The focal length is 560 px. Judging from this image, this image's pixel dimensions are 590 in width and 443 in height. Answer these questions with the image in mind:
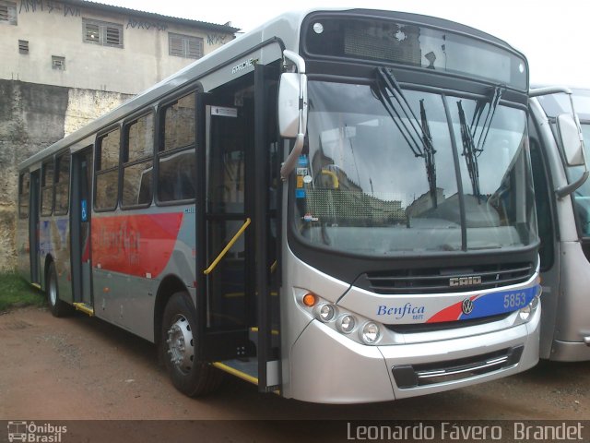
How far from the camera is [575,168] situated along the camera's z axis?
550 cm

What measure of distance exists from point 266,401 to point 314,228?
2244mm

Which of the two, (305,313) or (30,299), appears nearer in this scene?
(305,313)

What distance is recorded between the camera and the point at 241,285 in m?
4.80

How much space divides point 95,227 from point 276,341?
4.32 m

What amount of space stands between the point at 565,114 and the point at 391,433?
9.64 ft

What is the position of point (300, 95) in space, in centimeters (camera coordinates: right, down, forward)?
(4, -76, 341)

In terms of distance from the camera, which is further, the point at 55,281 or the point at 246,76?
the point at 55,281

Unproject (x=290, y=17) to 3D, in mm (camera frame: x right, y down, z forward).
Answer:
(-28, -1397, 3861)

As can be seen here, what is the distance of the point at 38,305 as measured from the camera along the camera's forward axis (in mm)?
10852

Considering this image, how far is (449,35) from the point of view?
4254 mm

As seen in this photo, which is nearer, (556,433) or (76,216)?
(556,433)

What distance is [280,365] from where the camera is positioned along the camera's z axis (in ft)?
12.7

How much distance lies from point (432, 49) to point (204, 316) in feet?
9.00

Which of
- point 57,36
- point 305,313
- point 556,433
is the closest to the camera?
point 305,313

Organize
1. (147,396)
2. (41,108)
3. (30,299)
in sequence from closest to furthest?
(147,396) < (30,299) < (41,108)

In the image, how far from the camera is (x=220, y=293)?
15.7ft

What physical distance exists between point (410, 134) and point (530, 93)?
180cm

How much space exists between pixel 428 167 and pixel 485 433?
2175mm

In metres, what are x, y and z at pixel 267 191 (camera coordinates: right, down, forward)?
(-0.19, -0.21, 3.93)

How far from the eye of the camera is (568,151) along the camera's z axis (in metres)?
4.58

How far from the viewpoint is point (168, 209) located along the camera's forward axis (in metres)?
5.42

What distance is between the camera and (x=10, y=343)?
7.80m
